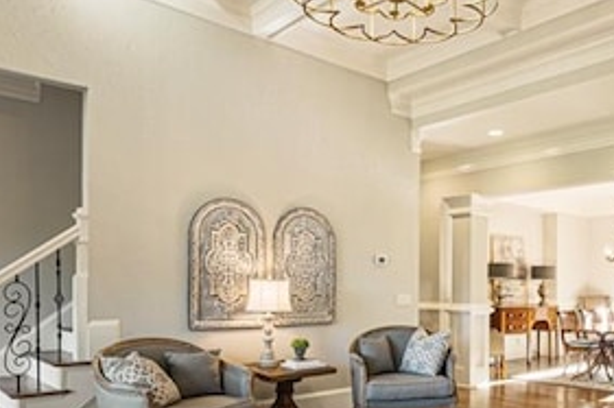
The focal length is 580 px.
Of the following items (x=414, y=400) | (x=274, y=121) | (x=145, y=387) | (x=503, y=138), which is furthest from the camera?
(x=503, y=138)

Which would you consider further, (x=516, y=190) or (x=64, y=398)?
(x=516, y=190)

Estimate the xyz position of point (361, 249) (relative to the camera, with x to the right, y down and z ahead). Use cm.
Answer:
(56, 46, 572)

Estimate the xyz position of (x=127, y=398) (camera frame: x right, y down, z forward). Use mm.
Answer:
(-1036, 1192, 3753)

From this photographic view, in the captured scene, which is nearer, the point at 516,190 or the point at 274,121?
the point at 274,121

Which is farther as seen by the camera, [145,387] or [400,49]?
[400,49]

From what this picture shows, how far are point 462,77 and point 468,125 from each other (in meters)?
0.81

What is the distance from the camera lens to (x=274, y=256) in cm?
522

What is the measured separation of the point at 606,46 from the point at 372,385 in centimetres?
318

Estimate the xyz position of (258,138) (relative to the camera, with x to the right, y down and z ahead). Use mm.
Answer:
(-339, -519, 5280)

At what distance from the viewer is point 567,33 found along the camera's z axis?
14.0ft

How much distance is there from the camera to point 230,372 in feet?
14.0

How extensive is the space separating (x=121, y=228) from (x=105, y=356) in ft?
3.23

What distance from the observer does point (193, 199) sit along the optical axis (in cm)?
496

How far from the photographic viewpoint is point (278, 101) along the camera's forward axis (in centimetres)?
541

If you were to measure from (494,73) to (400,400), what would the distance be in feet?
9.61

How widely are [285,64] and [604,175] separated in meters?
3.29

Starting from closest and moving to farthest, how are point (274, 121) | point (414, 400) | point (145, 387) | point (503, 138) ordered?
point (145, 387) < point (414, 400) < point (274, 121) < point (503, 138)

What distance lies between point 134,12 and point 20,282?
2.50 metres

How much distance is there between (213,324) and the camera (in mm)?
4895

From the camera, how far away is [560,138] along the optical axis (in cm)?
598

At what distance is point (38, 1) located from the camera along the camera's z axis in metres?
4.59

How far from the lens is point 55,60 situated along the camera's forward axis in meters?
4.59
